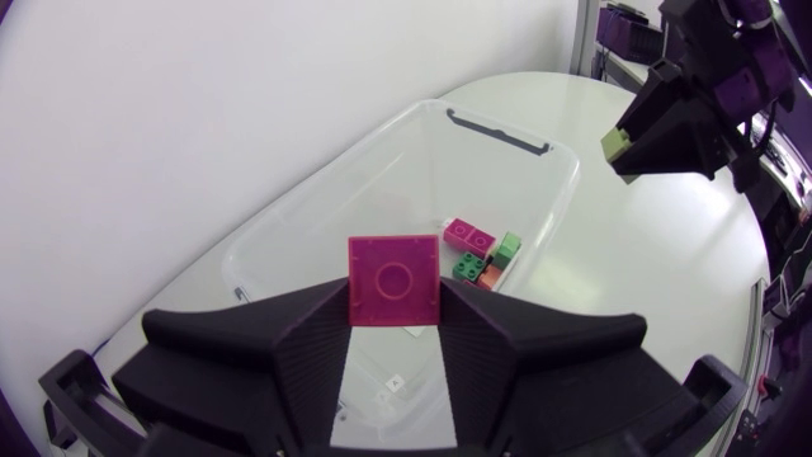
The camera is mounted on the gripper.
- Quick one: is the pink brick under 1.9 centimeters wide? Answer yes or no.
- No
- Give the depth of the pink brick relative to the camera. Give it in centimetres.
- Around 10.3 centimeters.
